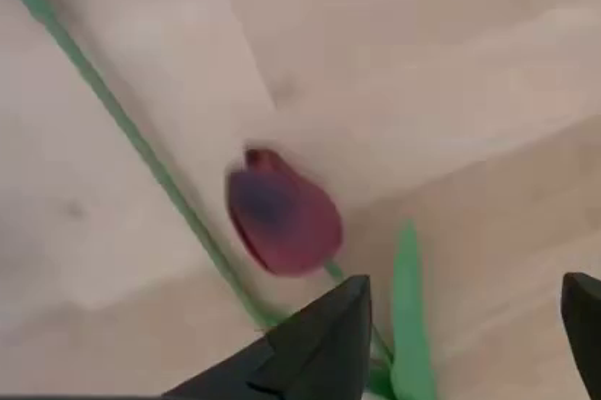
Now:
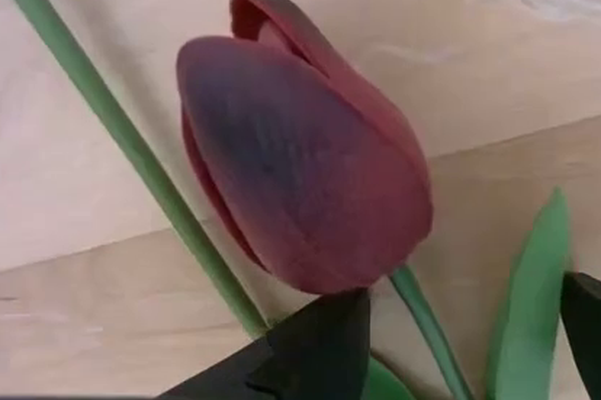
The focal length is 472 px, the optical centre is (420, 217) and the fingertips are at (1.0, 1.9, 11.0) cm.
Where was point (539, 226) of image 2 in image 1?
[402, 240]
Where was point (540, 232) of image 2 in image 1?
[403, 243]
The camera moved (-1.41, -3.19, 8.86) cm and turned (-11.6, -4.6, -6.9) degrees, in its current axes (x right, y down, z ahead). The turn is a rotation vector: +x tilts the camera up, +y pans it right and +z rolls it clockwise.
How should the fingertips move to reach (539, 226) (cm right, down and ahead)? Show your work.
In image 1: (402, 240)
Lens distortion: small
With the camera's turn undone = (402, 240) rotated by (11.6, 4.6, 6.9) degrees = (443, 144)
Shift in x = 443 − 539 = -96 px
Pixels from centre = 443 − 420 = 23 px
Depth = (focal length × move right − pixels from centre × move ahead) ÷ shift = (472 × (-1.41) − 23 × 8.86) ÷ (-96) = (-665.52 − 203.78) ÷ (-96) = -869.3 ÷ (-96) = 9.1 cm
Right of the camera = (x − centre x) × depth ÷ focal length = (539 − 420) × 9.1 ÷ 472 = 2.3 cm
Down from the camera = (y − centre y) × depth ÷ focal length = (226 − 217) × 9.1 ÷ 472 = 0.2 cm
Offset = (right, down, depth) − fingertips = (2.3, 0.2, 9.1) − (1.0, 1.9, 11.0) = (1.3, -1.7, -1.9) cm
Between the fingers? no
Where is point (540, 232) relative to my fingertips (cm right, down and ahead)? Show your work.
In image 1: (403, 243)
Lens distortion: small
With the camera's turn undone = (403, 243) rotated by (11.6, 4.6, 6.9) degrees = (444, 147)
Shift in x = 444 − 540 = -96 px
Pixels from centre = 444 − 420 = 24 px
Depth = (focal length × move right − pixels from centre × move ahead) ÷ shift = (472 × (-1.41) − 24 × 8.86) ÷ (-96) = (-665.52 − 212.64) ÷ (-96) = -878.16 ÷ (-96) = 9.1 cm
Right of the camera = (x − centre x) × depth ÷ focal length = (540 − 420) × 9.1 ÷ 472 = 2.3 cm
Down from the camera = (y − centre y) × depth ÷ focal length = (232 − 217) × 9.1 ÷ 472 = 0.3 cm
Offset = (right, down, depth) − fingertips = (2.3, 0.3, 9.1) − (1.0, 1.9, 11.0) = (1.3, -1.6, -1.9) cm
Between the fingers? no
